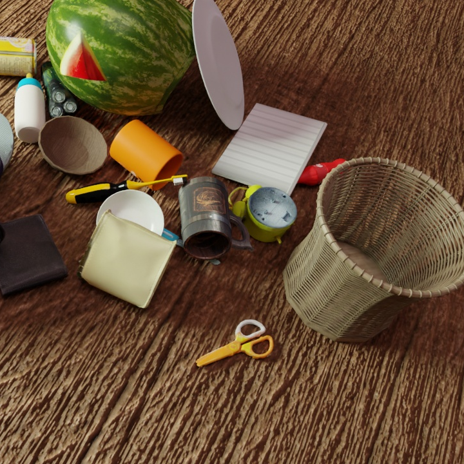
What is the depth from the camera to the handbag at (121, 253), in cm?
85.9
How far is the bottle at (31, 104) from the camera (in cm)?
101.4
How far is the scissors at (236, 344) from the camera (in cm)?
85.5
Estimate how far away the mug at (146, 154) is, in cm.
99.6
